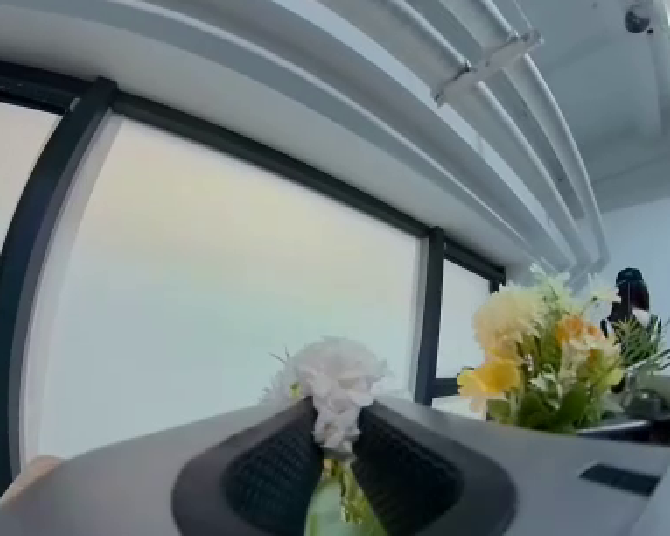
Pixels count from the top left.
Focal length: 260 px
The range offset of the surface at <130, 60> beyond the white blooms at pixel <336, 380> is 17.8 inches.
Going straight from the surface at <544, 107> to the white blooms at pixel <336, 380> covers 48.2 inches.
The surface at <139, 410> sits 25.8 inches from the camera.
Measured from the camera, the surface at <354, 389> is 3.7 inches away.
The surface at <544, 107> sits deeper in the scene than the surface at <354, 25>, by 5.3 inches.
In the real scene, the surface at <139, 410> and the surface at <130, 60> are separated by 42.9 inches, point to point.
